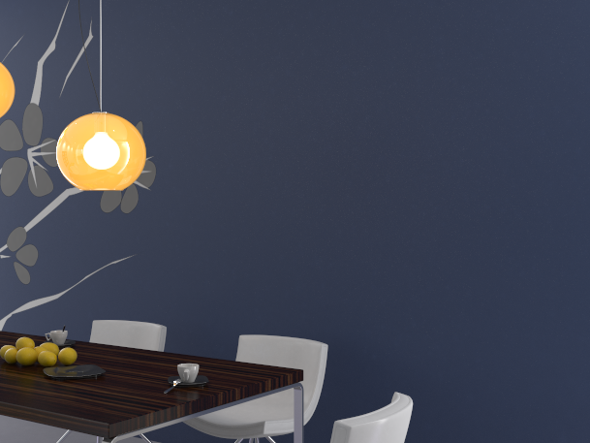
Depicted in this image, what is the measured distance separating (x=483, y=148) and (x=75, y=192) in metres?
2.83

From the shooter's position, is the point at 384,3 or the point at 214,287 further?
the point at 214,287

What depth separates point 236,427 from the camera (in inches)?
150

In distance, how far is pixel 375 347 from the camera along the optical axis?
4.47 m

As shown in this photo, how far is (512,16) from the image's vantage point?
13.3ft

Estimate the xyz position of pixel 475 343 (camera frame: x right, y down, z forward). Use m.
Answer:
(0.86, 0.59, 4.18)

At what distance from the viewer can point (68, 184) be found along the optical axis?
18.8 feet

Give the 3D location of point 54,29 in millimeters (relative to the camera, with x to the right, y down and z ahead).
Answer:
(-1635, -1306, 5774)

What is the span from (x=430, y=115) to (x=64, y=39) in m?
2.73

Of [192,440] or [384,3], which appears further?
[192,440]

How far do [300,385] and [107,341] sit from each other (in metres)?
1.78

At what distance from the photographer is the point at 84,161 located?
3249mm

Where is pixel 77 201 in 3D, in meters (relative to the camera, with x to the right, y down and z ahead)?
(-1.45, -0.14, 5.67)

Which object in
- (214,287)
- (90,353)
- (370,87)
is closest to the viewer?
(90,353)

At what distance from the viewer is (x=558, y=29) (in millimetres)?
3954

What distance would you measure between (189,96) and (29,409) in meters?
2.70

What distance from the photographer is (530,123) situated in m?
4.03

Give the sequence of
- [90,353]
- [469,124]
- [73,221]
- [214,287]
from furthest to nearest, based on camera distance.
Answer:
[73,221]
[214,287]
[469,124]
[90,353]

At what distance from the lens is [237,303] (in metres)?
4.95

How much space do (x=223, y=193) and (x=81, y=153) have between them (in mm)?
1800

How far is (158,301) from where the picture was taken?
5.29 meters

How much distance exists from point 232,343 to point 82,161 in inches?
79.4
